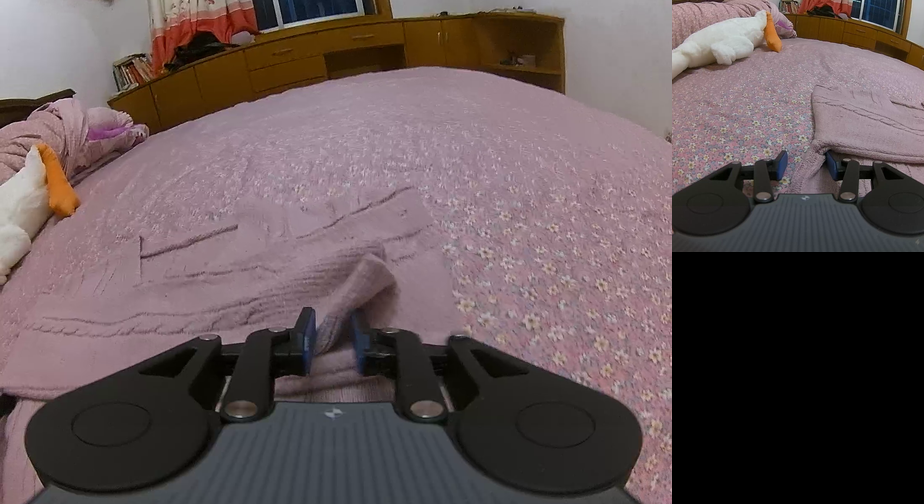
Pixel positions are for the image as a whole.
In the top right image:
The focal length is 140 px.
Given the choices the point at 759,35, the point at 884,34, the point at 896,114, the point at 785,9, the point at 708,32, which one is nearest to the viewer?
the point at 896,114

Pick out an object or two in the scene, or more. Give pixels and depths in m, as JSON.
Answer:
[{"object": "mauve knitted cardigan", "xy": [871, 124], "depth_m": 0.197}, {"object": "white plush goose", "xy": [722, 44], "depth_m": 0.395}]

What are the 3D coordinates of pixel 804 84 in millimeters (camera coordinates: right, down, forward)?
(15, -97, 327)

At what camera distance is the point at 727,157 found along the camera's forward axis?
5.86 inches

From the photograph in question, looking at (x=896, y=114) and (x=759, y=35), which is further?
(x=759, y=35)

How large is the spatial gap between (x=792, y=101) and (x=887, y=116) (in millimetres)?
177

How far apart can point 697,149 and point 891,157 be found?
0.801 ft

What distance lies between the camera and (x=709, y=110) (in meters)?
0.221

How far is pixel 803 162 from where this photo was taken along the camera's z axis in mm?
145

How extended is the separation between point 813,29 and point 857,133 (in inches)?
88.54

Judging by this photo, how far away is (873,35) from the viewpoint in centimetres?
165.3

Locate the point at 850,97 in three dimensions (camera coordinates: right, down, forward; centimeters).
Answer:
(10.8, -5.7, 27.8)

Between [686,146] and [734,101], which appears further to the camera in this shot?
[734,101]

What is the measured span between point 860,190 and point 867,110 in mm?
151

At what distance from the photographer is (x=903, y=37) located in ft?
5.658

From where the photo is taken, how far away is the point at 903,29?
1651mm

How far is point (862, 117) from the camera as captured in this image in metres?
0.206

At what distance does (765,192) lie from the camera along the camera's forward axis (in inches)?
2.55
